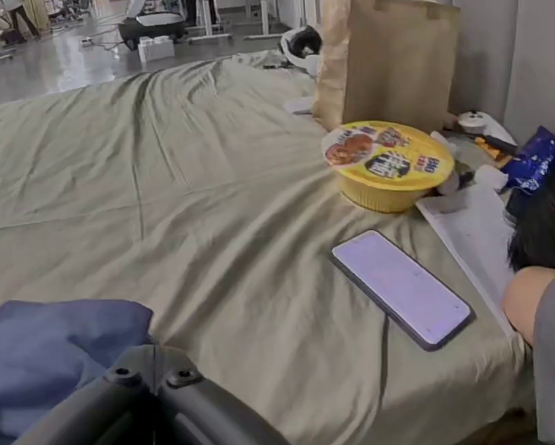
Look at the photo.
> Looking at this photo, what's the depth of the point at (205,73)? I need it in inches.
41.1
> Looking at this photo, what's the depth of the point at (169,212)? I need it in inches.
19.9
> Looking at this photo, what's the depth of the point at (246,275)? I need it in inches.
16.4
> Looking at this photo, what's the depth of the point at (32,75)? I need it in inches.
135.0
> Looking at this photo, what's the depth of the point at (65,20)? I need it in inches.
214.9
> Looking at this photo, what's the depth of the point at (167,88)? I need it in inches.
37.4
